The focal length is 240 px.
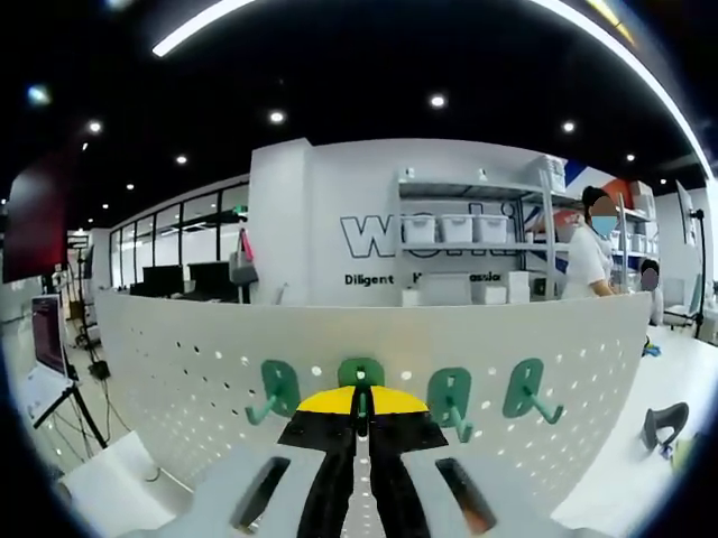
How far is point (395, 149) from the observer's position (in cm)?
244.8

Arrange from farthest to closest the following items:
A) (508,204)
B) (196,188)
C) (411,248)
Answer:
(196,188), (508,204), (411,248)

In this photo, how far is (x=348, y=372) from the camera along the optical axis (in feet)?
0.403

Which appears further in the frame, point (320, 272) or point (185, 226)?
point (185, 226)

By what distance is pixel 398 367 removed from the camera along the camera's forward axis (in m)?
0.123

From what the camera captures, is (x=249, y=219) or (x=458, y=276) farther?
(x=249, y=219)

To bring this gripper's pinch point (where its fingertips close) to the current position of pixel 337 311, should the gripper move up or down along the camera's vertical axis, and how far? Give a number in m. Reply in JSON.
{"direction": "up", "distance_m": 0.038}

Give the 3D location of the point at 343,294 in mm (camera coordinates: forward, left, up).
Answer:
(2640, 212, -187)

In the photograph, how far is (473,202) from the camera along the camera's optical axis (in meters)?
2.355

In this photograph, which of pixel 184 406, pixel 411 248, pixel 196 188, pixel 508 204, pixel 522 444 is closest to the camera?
pixel 522 444

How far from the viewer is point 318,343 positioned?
12.8 cm

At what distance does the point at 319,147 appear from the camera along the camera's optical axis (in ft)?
8.410

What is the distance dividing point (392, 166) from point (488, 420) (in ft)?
8.933

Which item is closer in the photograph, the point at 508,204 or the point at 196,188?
the point at 508,204

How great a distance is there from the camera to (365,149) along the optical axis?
8.182ft

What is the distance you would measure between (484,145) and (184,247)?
4972 mm

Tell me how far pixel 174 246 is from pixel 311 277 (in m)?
3.145

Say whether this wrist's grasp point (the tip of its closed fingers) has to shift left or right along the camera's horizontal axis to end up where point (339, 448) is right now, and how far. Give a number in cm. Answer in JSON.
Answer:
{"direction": "left", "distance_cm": 1.8}

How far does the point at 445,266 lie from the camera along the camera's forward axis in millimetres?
2448

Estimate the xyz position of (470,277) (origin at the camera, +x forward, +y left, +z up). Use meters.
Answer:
(2.410, -1.177, 0.001)

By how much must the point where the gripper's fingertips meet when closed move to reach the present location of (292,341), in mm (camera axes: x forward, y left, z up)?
(3, 52, 18)

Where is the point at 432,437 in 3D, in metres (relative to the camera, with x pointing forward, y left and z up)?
(0.062, -0.023, -0.053)

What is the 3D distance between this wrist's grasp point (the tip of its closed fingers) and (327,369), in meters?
0.032

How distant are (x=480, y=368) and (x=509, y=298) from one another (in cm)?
218.9

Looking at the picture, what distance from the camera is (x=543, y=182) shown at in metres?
1.637

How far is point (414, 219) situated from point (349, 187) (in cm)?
99.4

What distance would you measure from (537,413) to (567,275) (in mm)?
2792
